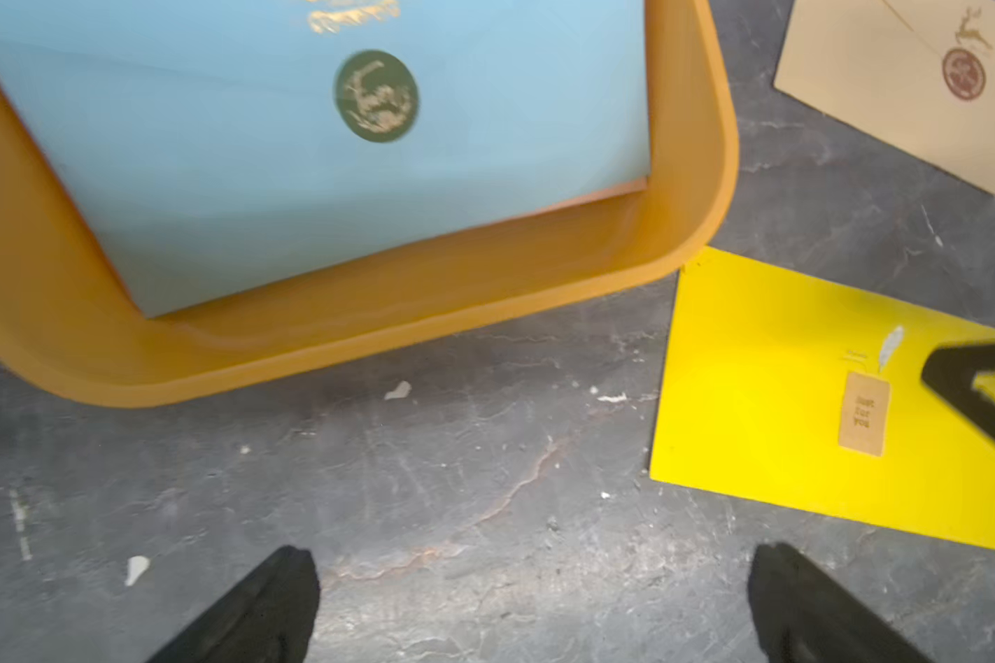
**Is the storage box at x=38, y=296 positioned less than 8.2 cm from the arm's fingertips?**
no

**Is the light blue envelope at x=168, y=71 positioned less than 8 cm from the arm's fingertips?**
no

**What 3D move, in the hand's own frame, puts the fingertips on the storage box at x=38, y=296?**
14.9 cm to the left; 2.4 cm up; 6.5 cm forward

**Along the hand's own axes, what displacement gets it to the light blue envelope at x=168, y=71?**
11.8 cm to the left; 8.1 cm up; 10.7 cm forward

